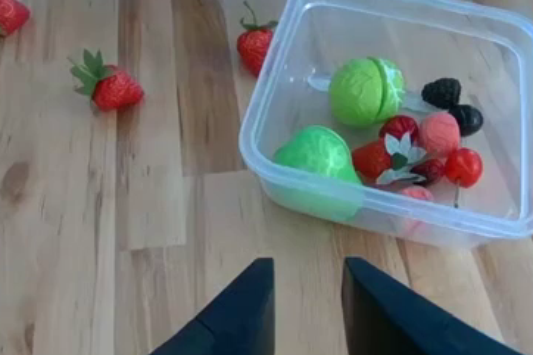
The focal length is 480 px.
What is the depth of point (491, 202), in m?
0.32
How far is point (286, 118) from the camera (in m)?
0.34
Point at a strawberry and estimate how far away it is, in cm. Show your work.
Pixel: (111, 89)
Opposite edges: (91, 97), (116, 67)
Size in the image = sqrt((116 - 91)**2 + (97 - 67)**2) = 39 px
Physical size ~ 2.8 cm
Distance from the camera = focal length * physical size / size in the image = 480 * 2.8 / 39 = 34.5 cm
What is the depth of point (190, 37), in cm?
37.3
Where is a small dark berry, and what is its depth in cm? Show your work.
Pixel: (442, 92)
Opposite edges: (421, 93), (460, 93)
Size in the image = 460 - 421 = 39 px
Physical size ~ 2.6 cm
Distance from the camera = focal length * physical size / size in the image = 480 * 2.6 / 39 = 32.0 cm
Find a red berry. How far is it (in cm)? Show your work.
Pixel: (464, 164)
Opposite edges: (448, 159), (480, 175)
Size in the image = sqrt((480 - 448)**2 + (175 - 159)**2) = 36 px
Physical size ~ 2.2 cm
Distance from the camera = focal length * physical size / size in the image = 480 * 2.2 / 36 = 29.3 cm
